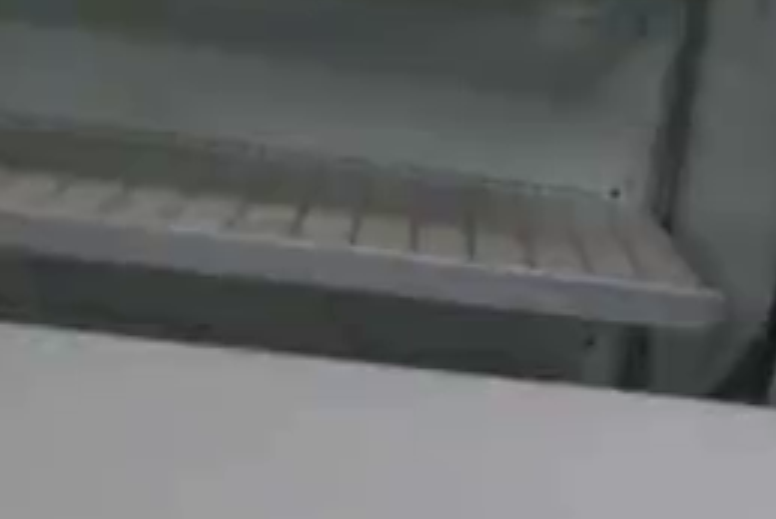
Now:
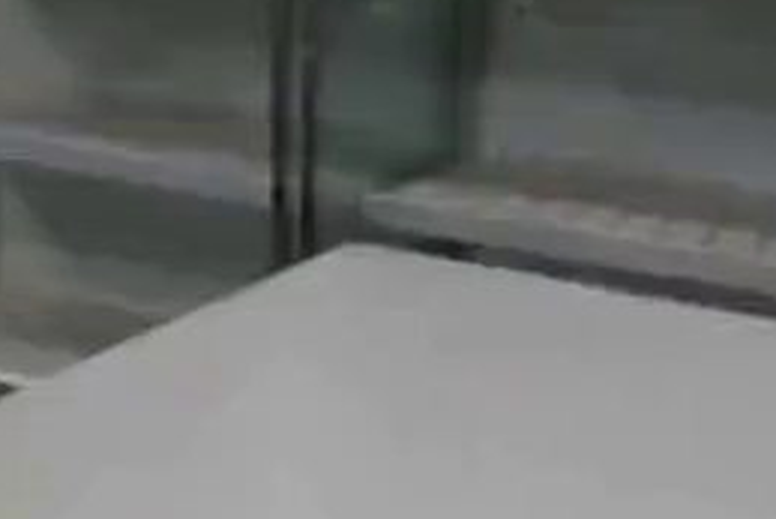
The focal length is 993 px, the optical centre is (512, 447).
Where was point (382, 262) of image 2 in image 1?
out of view
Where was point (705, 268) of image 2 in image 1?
[227, 256]
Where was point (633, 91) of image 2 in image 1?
[128, 32]
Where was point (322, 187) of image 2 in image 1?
out of view
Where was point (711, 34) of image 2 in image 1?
out of view
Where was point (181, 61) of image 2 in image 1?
out of view
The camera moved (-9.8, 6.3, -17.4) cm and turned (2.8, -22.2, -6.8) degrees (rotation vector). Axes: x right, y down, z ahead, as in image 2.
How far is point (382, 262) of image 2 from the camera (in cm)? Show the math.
Match in image 1: out of view, so can't triangulate
Estimated depth: about 72.1 cm
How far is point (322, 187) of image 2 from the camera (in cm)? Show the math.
Match in image 1: out of view, so can't triangulate
Estimated depth: about 113.3 cm
